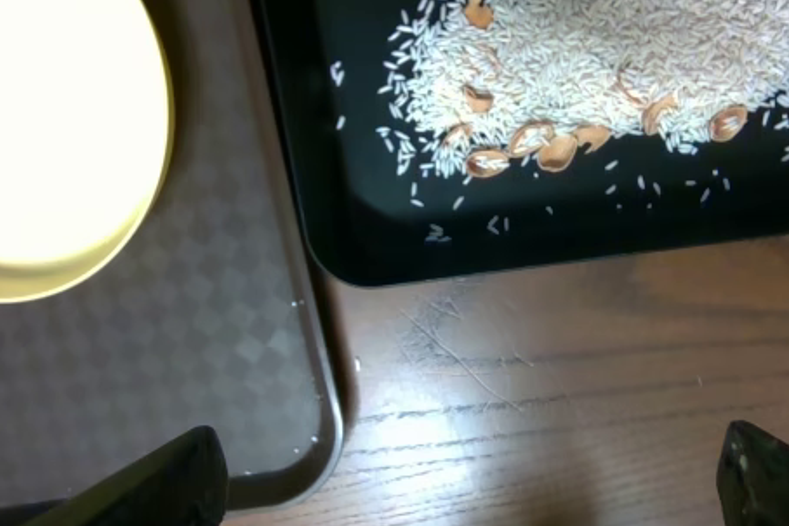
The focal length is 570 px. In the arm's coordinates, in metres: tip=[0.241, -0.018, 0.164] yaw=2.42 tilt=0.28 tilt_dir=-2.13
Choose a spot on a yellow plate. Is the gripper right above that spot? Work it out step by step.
Yellow plate: pixel (39, 72)
Spot straight below the gripper: (479, 283)
Gap right in the image ~ -0.208 m
Gap up in the image ~ 0.098 m
Image right, in the arm's axes = (cos(yaw), sin(yaw)) = (cos(2.42), sin(2.42)) = (-0.751, 0.661)
Image up, in the arm's axes = (-sin(yaw), cos(yaw)) = (-0.661, -0.751)
Move = gap right * image right + gap up * image up = -0.208 * (-0.751, 0.661) + 0.098 * (-0.661, -0.751) = (0.091, -0.211) m
Target = tip + move = (0.241, -0.018) + (0.091, -0.211) = (0.332, -0.229) m
Distance to move = sqrt(0.091**2 + (-0.211)**2) = 0.230 m
Lined up (within 0.02 m)? 0.230 >= 0.02, so no
